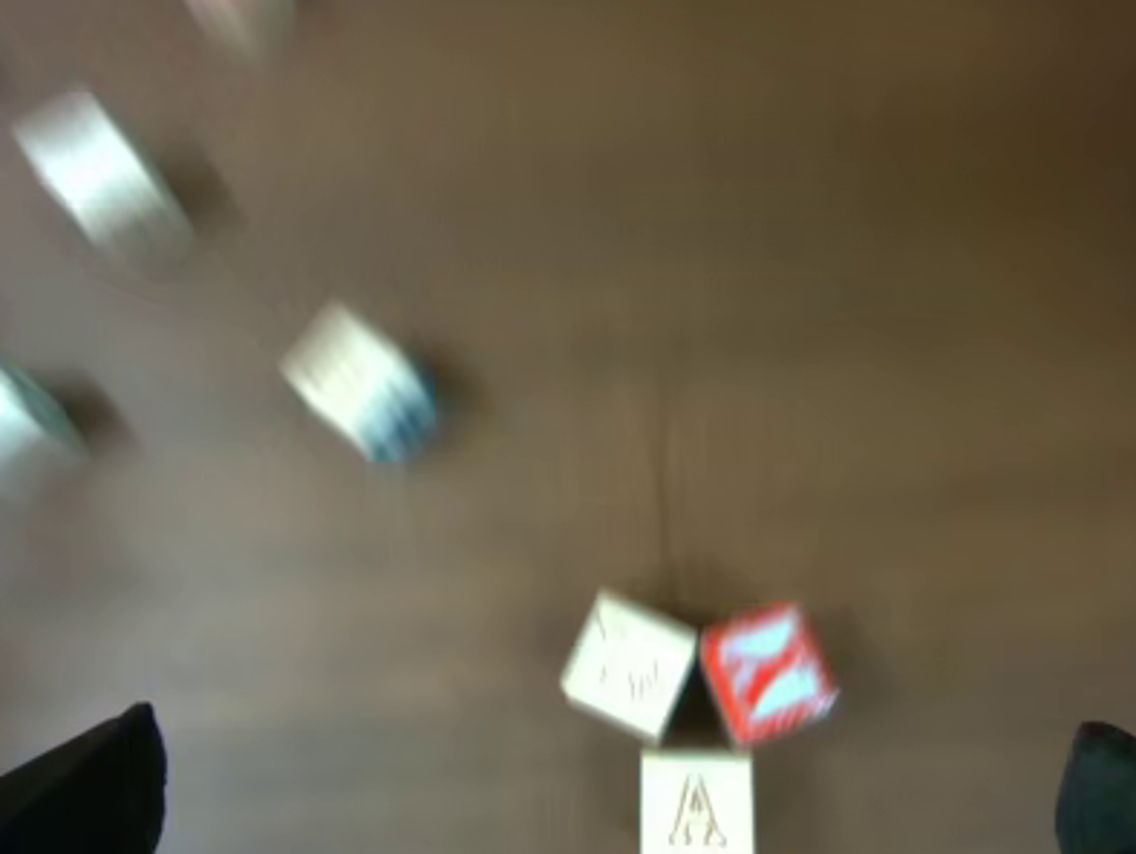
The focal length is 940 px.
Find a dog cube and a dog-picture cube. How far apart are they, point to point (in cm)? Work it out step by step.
Dog cube: pixel (693, 783), depth ≈ 25.5 cm
Dog-picture cube: pixel (635, 647), depth ≈ 26.5 cm
Gap in the image plane ≈ 3.8 cm
Depth gap = 26.5 - 25.5 = 1.0 cm
Distance = sqrt(gap in the image plane^2 + depth gap^2) = sqrt(3.8^2 + 1.0^2) = 3.9 cm
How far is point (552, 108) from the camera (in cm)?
34.9
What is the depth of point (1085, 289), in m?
0.314
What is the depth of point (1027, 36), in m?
0.343
